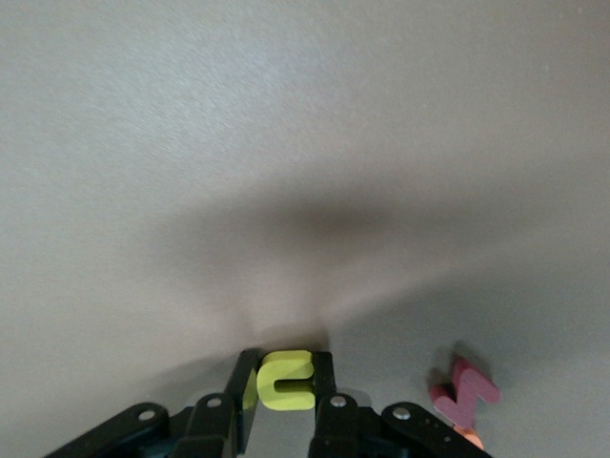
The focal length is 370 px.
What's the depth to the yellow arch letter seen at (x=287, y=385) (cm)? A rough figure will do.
16 cm
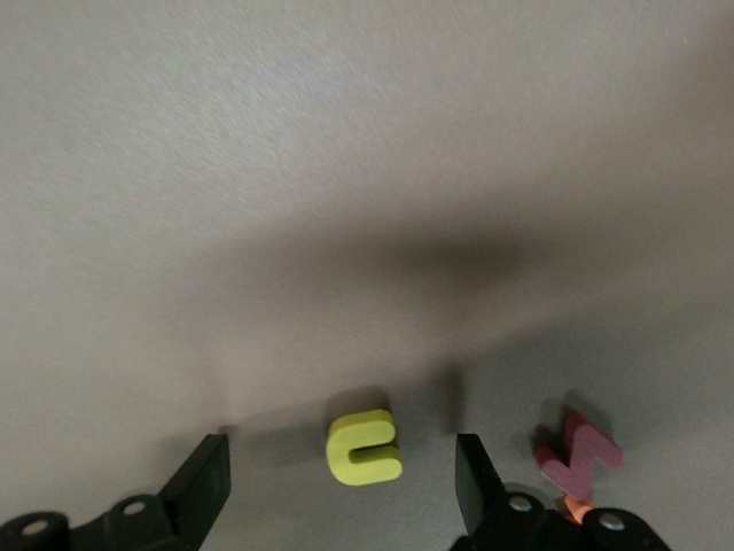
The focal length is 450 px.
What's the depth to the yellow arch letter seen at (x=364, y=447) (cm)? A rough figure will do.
16 cm
